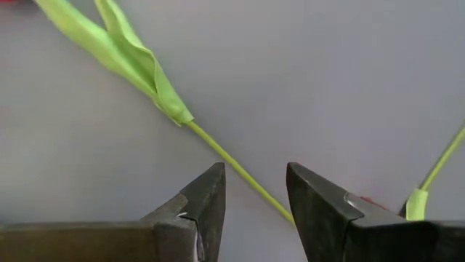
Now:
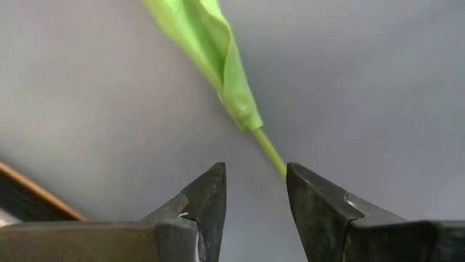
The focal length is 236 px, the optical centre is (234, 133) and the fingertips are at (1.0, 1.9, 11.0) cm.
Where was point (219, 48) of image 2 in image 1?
[148, 69]
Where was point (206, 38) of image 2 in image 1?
[136, 64]
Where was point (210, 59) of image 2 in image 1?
[142, 77]
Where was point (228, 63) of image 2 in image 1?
[156, 78]
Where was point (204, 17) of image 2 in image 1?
[131, 49]
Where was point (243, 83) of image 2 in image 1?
[170, 89]
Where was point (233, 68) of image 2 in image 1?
[161, 80]
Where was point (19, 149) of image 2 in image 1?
out of view
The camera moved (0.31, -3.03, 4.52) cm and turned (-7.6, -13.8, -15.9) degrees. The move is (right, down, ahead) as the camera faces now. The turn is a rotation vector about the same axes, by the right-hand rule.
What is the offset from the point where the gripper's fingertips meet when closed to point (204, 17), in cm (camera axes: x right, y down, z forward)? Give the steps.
In image 1: (131, 49)
Lens distortion: small, but there's too little parallax to triangulate reliably
Depth by eye ≈ 10.5 cm
Right of the camera = (x − centre x) × depth ÷ focal length = (204 − 234) × 10.5 ÷ 236 = -1.3 cm
Down from the camera = (y − centre y) × depth ÷ focal length = (17 − 133) × 10.5 ÷ 236 = -5.2 cm
Offset = (right, down, depth) − fingertips = (-1.3, -5.2, 10.5) − (1.0, 1.9, 11.0) = (-2.3, -7.1, -0.5) cm
Would the fingertips close on that exact spot? no
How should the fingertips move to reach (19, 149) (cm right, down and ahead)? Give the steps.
In image 1: out of view, so can't triangulate
Depth by eye ≈ 13.2 cm
Right of the camera ≈ -12.2 cm
Down from the camera ≈ 0.9 cm
Offset = (right, down, depth) − fingertips = (-12.2, 0.9, 13.2) − (1.0, 1.9, 11.0) = (-13.2, -1.0, 2.2) cm
Would the fingertips close on that exact spot? no
